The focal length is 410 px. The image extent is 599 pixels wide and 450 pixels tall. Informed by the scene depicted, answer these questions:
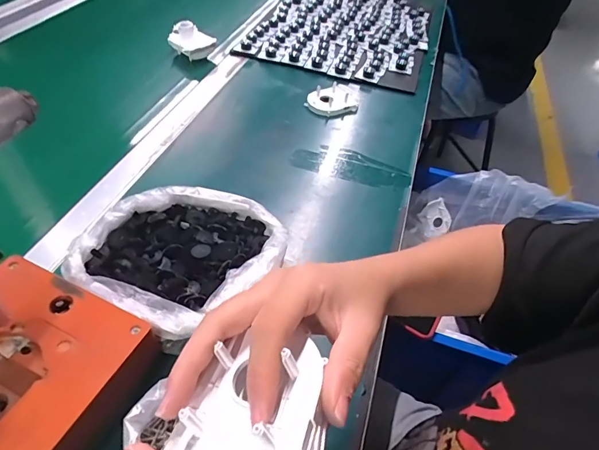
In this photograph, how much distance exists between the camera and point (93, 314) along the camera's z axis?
12.95 inches

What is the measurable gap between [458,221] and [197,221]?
24.24 inches

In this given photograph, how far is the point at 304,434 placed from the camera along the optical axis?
17.4cm

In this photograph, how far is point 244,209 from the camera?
44.9cm

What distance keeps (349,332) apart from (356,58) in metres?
0.69

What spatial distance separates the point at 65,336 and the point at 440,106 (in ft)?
3.47

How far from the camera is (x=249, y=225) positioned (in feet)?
1.50

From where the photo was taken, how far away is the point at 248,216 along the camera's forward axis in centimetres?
45.3

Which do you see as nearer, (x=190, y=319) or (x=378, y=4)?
(x=190, y=319)

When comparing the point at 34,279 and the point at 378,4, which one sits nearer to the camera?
the point at 34,279

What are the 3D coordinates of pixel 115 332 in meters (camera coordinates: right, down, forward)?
(-0.144, 0.084, 0.320)

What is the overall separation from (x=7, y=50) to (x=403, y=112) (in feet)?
3.66

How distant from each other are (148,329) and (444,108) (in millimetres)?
1031

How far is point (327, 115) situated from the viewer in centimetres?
67.4

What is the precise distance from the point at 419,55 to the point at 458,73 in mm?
301

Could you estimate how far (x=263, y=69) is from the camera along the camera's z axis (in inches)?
29.91

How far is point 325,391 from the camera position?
18.4 centimetres

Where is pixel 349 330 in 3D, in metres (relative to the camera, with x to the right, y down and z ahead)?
(0.026, 0.054, 0.209)

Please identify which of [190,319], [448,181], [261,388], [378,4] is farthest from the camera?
[378,4]

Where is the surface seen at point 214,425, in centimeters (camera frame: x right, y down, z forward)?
(-3.9, 9.2, 18.7)

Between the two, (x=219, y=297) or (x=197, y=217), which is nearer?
(x=219, y=297)

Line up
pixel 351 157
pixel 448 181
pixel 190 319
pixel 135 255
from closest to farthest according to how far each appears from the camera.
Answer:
1. pixel 190 319
2. pixel 135 255
3. pixel 351 157
4. pixel 448 181

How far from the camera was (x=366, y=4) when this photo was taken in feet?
3.16
